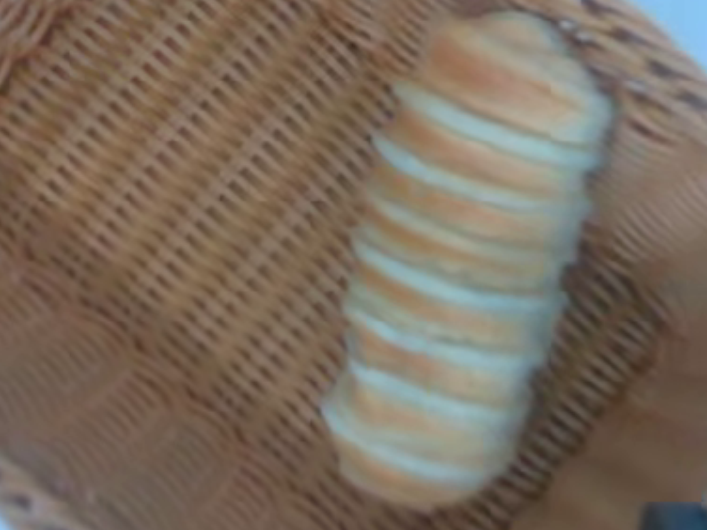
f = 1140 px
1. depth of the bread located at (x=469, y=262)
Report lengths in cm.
Roughly 30.5 centimetres.
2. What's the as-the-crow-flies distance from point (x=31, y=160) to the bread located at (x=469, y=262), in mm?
I'd say 164 millimetres.
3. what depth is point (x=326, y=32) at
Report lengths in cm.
The depth is 38.1 centimetres.
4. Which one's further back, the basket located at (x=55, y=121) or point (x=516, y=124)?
Farther: the basket located at (x=55, y=121)
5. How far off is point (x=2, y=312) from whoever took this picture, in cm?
That's 35.9 centimetres.
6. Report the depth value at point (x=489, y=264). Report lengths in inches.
Roughly 12.0 inches.
